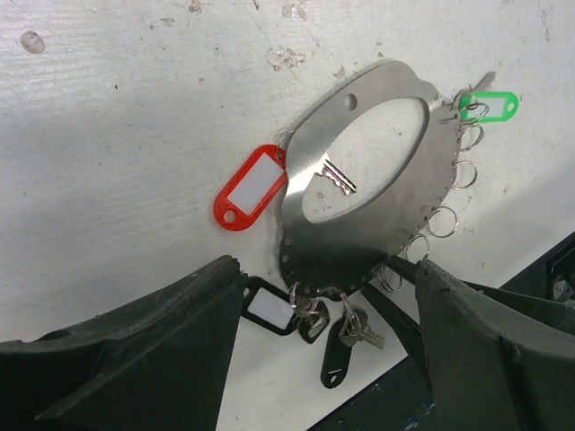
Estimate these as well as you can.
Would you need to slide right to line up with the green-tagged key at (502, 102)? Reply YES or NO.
YES
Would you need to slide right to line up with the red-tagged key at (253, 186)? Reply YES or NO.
NO
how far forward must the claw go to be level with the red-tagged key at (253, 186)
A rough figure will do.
Approximately 5 centimetres.
